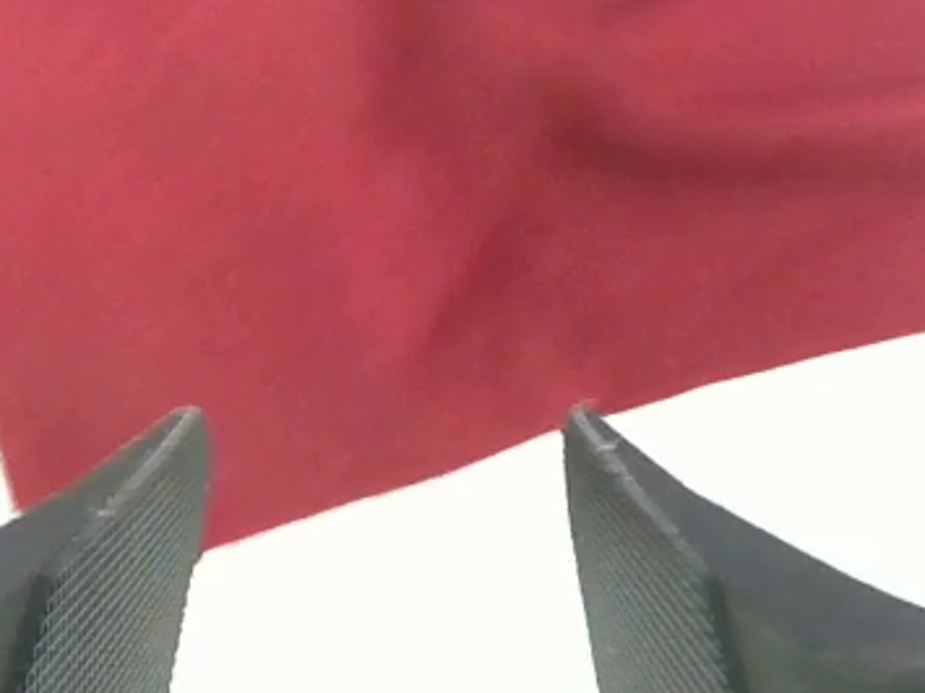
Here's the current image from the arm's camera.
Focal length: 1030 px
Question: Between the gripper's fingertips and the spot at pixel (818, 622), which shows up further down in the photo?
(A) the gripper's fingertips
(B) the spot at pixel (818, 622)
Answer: (B) the spot at pixel (818, 622)

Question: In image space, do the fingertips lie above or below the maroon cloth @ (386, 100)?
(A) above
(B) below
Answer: (B) below

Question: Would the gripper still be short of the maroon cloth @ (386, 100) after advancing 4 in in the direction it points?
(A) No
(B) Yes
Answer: (B) Yes

